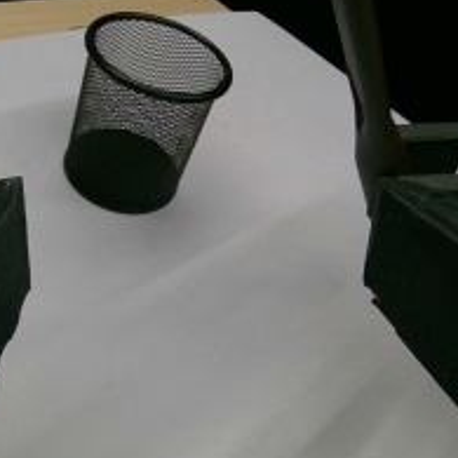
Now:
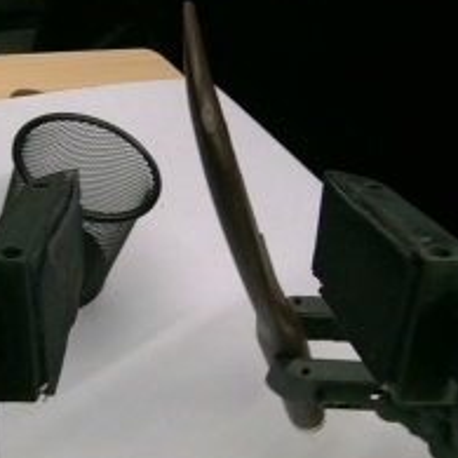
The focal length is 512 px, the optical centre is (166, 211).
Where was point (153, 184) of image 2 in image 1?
[224, 73]
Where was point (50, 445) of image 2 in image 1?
[142, 326]
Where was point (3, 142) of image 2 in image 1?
[69, 66]
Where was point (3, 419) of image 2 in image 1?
[95, 302]
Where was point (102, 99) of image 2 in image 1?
hidden
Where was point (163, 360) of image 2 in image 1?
[243, 257]
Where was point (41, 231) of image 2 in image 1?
on the gripper
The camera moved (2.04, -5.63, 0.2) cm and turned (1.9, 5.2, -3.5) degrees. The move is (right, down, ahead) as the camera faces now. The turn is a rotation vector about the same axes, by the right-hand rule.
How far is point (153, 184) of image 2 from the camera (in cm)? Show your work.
Match in image 1: (224, 73)
Lens distortion: small
Without the rotation = (224, 73) rotated by (-1.9, -5.2, 3.5) degrees = (185, 94)
Parallax in y = 94 − 184 = -90 px
Pixels from centre = 94 − 211 = -117 px
Depth = (focal length × move down − pixels from centre × move ahead) / parallax = (512 × (-5.63) − (-117) × 0.2) / (-90) = (-2882.56 − (-23.4)) / (-90) = -2859.16 / (-90) = 31.8 cm
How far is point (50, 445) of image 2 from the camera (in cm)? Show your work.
Match in image 1: (142, 326)
Lens distortion: small
Without the rotation = (142, 326) rotated by (-1.9, -5.2, 3.5) degrees = (87, 342)
Parallax in y = 342 − 445 = -103 px
Pixels from centre = 342 − 211 = 131 px
Depth = (focal length × move down − pixels from centre × move ahead) / parallax = (512 × (-5.63) − 131 × 0.2) / (-103) = (-2882.56 − 26.2) / (-103) = -2908.76 / (-103) = 28.2 cm
